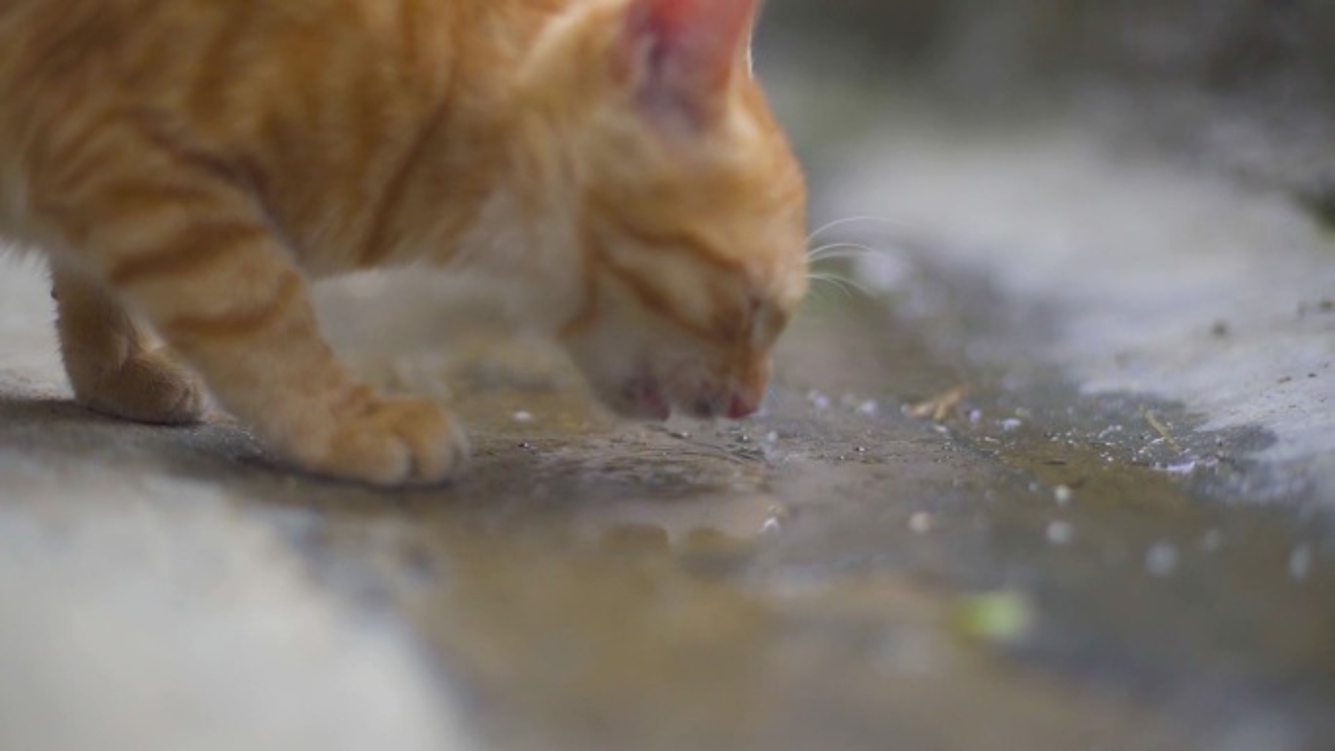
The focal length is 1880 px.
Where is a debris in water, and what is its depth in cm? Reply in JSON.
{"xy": [994, 617], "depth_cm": 28.1}
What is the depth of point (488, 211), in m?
0.36
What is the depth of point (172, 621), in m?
0.27
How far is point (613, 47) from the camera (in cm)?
34.2
